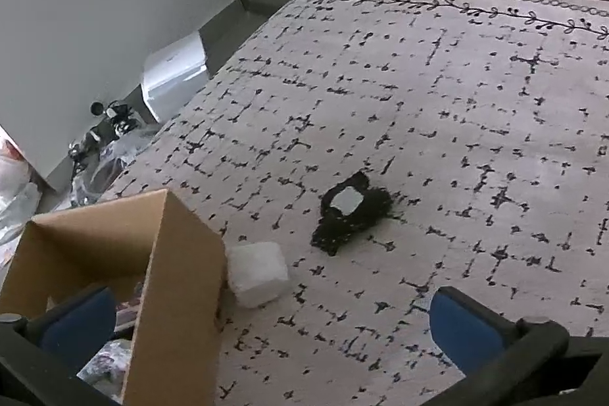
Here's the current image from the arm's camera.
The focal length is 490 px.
Question: Width across the white foam block, please. Measure in inches. Round it. Write numbers in words.
Answer: two inches

Question: Range to the bedspread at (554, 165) (inches)? Round it. Write numbers in words.
Answer: thirteen inches

